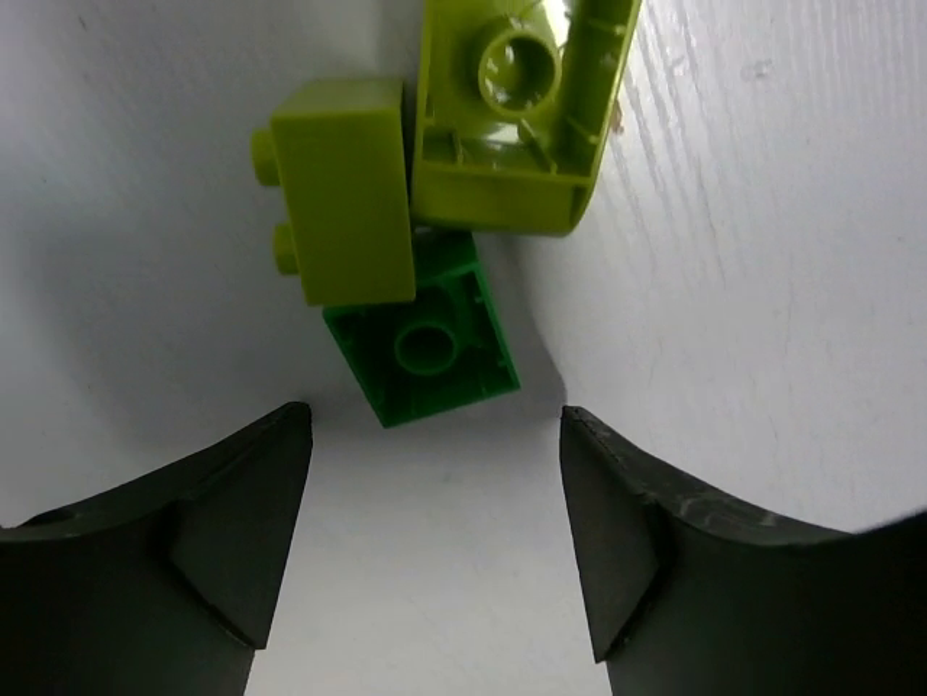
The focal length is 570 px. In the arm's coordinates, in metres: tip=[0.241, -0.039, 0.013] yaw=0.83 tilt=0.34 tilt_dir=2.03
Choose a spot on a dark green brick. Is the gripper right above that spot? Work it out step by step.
Dark green brick: at (423, 350)
Going straight down, the gripper lands at: (430, 407)
Gap right in the picture ≈ -0.002 m
Gap up in the picture ≈ 0.032 m
Picture right, in the arm's axes = (cos(yaw), sin(yaw)) = (cos(0.83), sin(0.83)) = (0.675, 0.738)
Picture up, in the arm's axes = (-sin(yaw), cos(yaw)) = (-0.738, 0.675)
Move = gap right × picture right + gap up × picture up = -0.002 × (0.675, 0.738) + 0.032 × (-0.738, 0.675) = (-0.025, 0.020) m
Target = tip + move = (0.241, -0.039) + (-0.025, 0.020) = (0.216, -0.019) m
Length of the move = √((-0.025)² + 0.020²) = 0.032 m
Lined up (within 0.02 m)? 0.032 ≥ 0.02, so no
